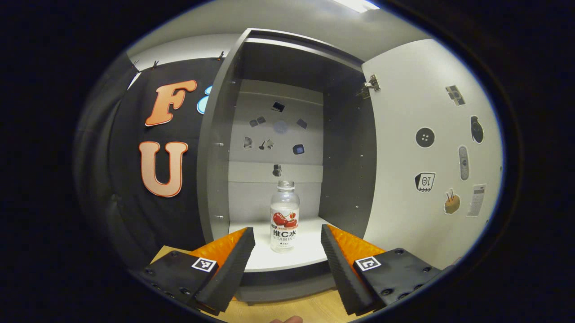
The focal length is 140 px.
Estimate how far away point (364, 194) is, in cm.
32.7
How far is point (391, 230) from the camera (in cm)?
21.6
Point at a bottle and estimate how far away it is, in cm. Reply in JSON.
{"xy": [284, 212], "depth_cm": 27.4}
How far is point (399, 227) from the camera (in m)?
0.201
